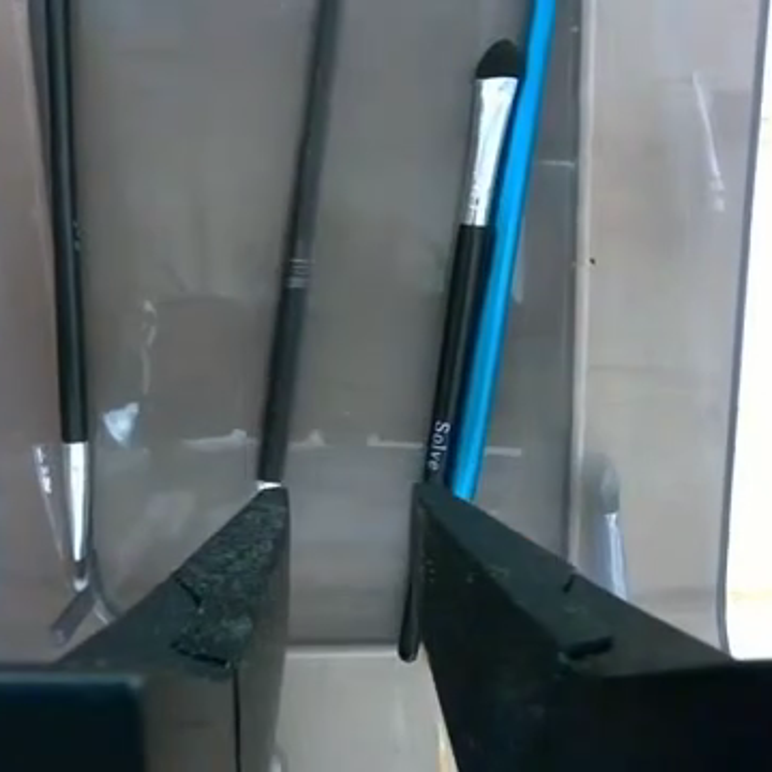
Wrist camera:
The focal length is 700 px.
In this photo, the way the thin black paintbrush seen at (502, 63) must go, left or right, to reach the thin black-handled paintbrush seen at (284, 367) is left.
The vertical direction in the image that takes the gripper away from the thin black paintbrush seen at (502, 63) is down.
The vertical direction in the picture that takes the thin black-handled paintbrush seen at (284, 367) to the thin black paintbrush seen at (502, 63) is up.
